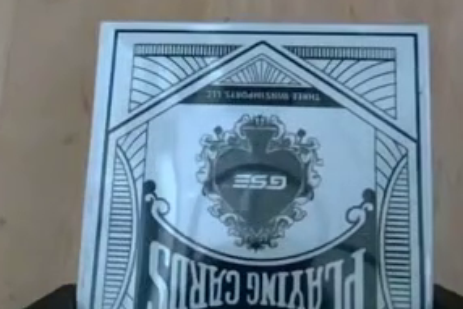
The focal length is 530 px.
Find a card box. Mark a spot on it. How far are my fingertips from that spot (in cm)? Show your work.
Where the fingertips would meet: pixel (237, 300), depth: about 11.0 cm
Card box: pixel (258, 237), depth: about 9.9 cm
Forward = object depth - fingertip depth = 9.9 - 11.0 = -1.1 cm
Right of the fingertips: about 0.3 cm
Down from the fingertips: about -1.4 cm
Straight-line distance = sqrt(forward^2 + right^2 + down^2) = sqrt((-1.1)^2 + 0.3^2 + (-1.4)^2) = 1.8 cm
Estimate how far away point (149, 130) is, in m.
0.105
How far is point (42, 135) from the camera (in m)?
0.122
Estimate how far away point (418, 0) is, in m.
0.120
